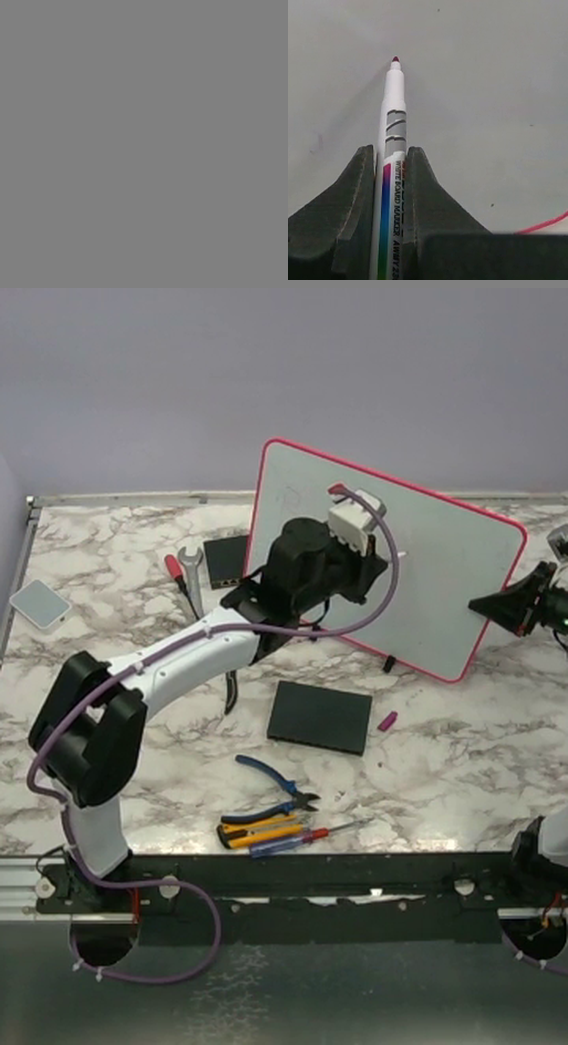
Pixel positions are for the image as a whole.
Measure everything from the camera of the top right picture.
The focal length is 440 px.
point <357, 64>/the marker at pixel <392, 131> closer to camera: marker at pixel <392, 131>
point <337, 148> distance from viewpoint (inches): 9
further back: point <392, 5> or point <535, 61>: point <535, 61>
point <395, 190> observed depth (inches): 5
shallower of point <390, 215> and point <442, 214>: point <442, 214>
